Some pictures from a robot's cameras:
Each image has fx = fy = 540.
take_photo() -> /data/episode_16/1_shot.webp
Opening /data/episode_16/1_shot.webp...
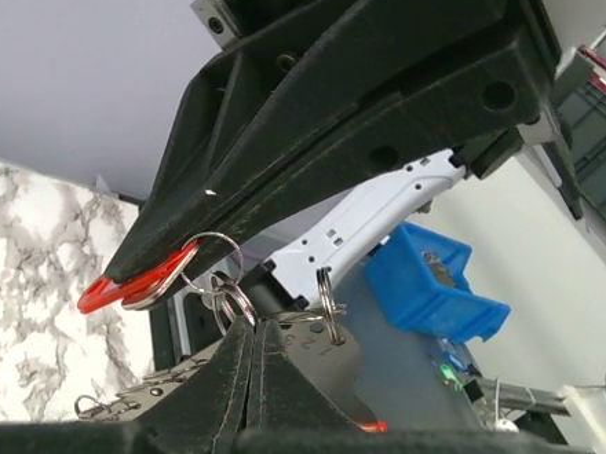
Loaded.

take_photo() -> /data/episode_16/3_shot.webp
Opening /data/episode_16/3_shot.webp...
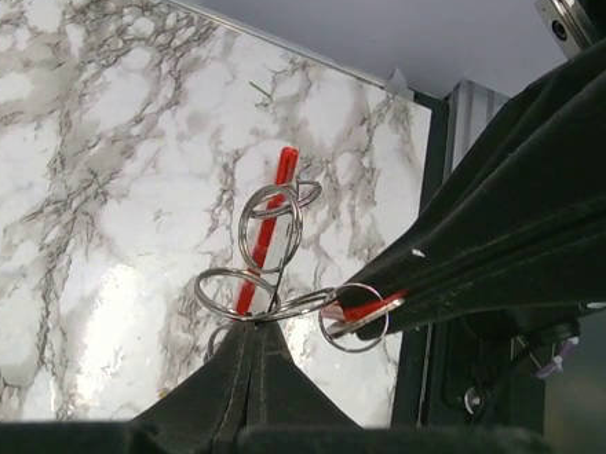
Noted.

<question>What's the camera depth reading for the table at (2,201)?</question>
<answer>453 millimeters.</answer>
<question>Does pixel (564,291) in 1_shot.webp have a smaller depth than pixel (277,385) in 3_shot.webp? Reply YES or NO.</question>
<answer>NO.</answer>
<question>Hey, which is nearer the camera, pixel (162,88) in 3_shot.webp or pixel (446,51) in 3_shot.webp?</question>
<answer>Pixel (162,88) in 3_shot.webp.</answer>
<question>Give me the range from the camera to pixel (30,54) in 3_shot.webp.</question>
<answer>520 millimeters.</answer>
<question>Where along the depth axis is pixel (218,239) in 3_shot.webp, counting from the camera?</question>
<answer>503 millimeters.</answer>
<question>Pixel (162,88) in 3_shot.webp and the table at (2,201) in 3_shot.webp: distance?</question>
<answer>192 millimeters.</answer>
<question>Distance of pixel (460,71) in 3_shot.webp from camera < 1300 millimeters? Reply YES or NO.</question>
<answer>YES.</answer>
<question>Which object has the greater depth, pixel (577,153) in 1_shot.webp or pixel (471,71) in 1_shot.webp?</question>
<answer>Pixel (577,153) in 1_shot.webp.</answer>
